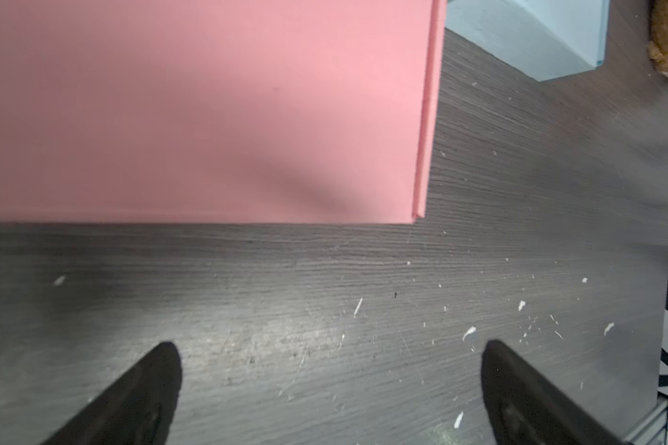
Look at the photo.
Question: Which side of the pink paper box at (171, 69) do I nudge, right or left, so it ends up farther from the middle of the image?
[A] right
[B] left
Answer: A

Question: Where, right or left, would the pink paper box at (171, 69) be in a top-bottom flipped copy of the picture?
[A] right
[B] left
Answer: B

